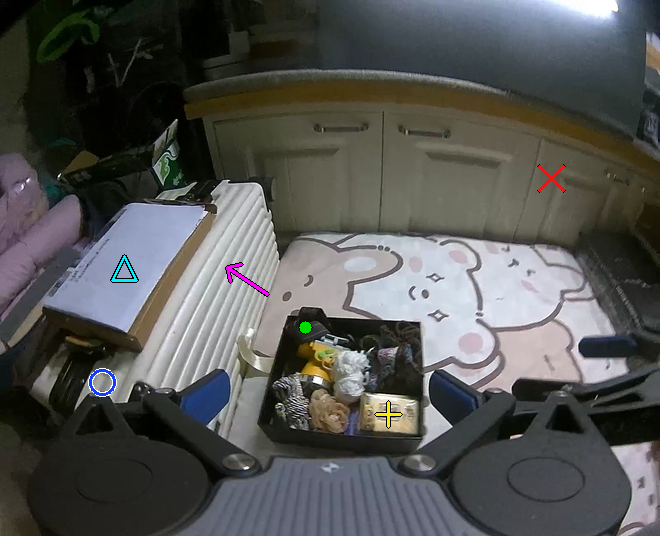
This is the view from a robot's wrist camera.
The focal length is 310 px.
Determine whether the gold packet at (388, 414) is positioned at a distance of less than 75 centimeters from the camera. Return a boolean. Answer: True
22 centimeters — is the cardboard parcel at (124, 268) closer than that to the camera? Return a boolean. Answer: False
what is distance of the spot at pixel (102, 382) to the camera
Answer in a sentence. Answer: In camera coordinates, the spot at pixel (102, 382) has a depth of 24 centimeters.
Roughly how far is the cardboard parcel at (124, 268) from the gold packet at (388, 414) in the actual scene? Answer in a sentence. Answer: The distance from the cardboard parcel at (124, 268) to the gold packet at (388, 414) is 36 centimeters.
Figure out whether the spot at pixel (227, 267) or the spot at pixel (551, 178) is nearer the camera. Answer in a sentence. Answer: Looking at the spot at pixel (551, 178) and the spot at pixel (227, 267), the camera sits closer to the spot at pixel (227, 267).
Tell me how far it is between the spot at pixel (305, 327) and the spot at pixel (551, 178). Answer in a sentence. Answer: The Euclidean distance from the spot at pixel (305, 327) to the spot at pixel (551, 178) measures 64 centimeters.
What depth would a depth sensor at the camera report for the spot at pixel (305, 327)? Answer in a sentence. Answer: Relative to the camera, the spot at pixel (305, 327) sits at a depth of 42 centimeters.
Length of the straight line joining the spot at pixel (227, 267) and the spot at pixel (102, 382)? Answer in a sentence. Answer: A straight line from the spot at pixel (227, 267) to the spot at pixel (102, 382) would be 23 centimeters long.
